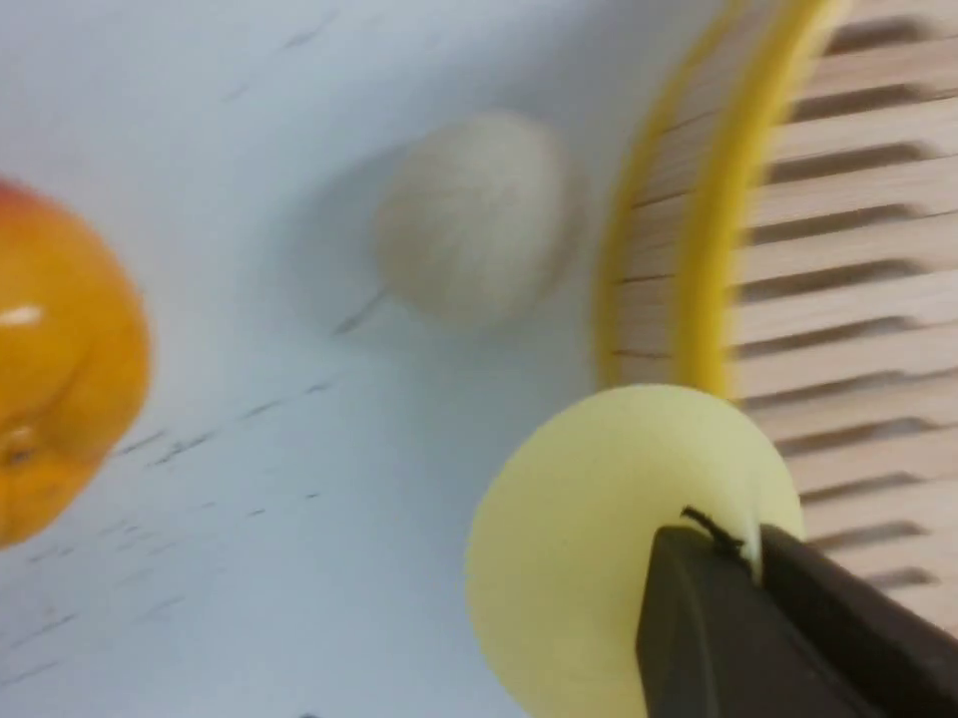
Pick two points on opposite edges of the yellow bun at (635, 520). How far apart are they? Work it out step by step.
Physical span: about 4.5 cm
Opposite edges: (499, 678), (733, 407)
Span in the image = sqrt((733 - 499)^2 + (678 - 407)^2) = 358 px
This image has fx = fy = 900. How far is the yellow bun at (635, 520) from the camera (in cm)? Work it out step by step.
Depth = focal length * physical span / span in the image = 900 * 4.5 / 358 = 11.3 cm
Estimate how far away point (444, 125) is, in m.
0.236
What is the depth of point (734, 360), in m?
0.224
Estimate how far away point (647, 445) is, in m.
0.113
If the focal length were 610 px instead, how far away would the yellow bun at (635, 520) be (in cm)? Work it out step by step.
Depth = focal length * physical span / span in the image = 610 * 4.5 / 358 = 7.7 cm
